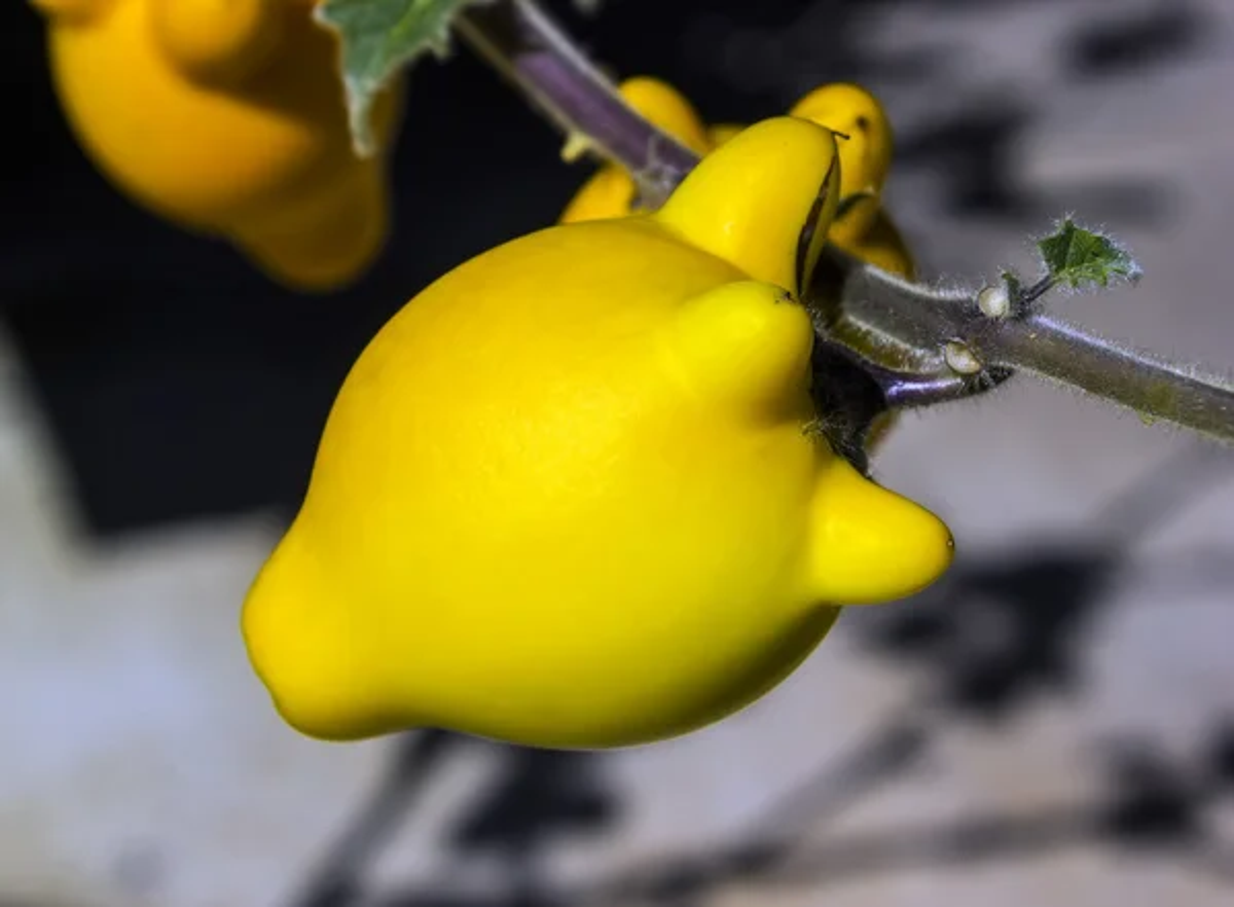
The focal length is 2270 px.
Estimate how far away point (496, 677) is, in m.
0.19
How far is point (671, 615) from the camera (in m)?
0.19
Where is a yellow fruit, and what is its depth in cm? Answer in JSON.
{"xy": [589, 482], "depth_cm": 18.7}
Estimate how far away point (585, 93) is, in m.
0.24
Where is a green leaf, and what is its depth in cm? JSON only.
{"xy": [1084, 258], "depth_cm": 19.4}
